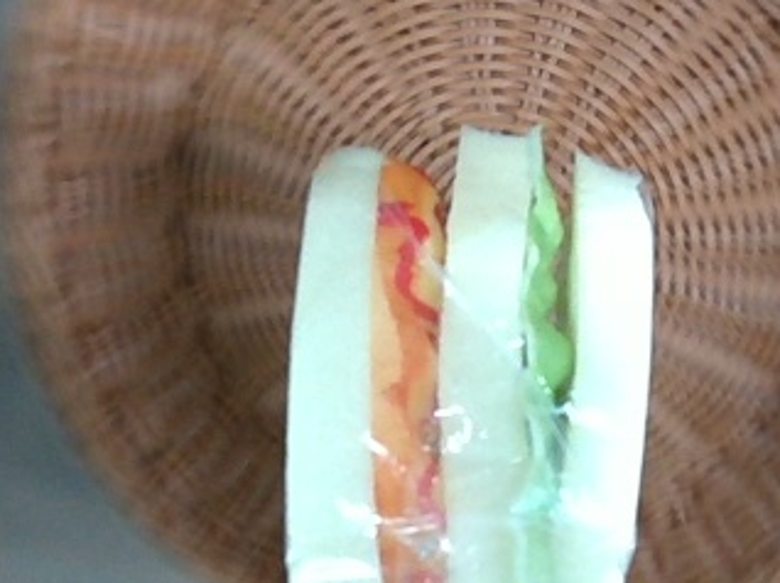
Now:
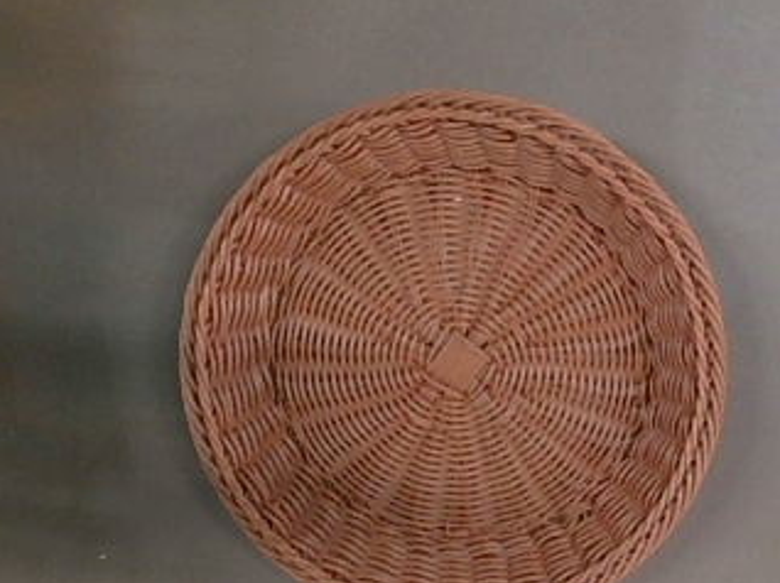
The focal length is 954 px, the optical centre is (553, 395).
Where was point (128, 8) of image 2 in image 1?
out of view
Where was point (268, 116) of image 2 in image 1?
out of view
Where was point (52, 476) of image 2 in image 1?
out of view
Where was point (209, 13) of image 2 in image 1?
out of view
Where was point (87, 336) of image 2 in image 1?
out of view
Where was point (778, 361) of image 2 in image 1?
out of view
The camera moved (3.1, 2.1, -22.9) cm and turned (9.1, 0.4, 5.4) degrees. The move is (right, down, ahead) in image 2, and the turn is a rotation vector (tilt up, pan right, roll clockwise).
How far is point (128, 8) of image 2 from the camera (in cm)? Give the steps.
Match in image 1: out of view, so can't triangulate
Estimated depth ≈ 52.8 cm
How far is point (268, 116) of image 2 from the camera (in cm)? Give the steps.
Match in image 1: out of view, so can't triangulate
Estimated depth ≈ 53.9 cm
